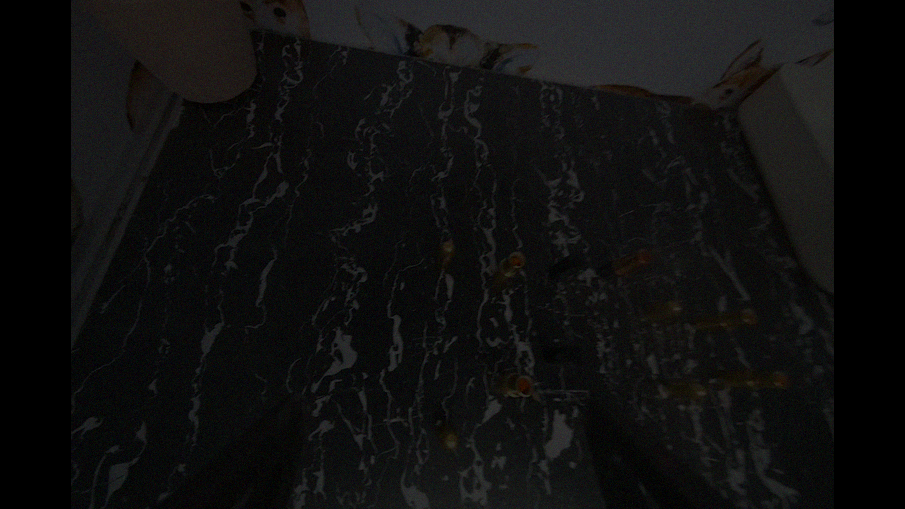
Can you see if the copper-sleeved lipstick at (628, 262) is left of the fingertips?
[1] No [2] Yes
[1] No
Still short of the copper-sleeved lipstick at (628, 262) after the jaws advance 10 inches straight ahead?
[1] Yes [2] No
[2] No
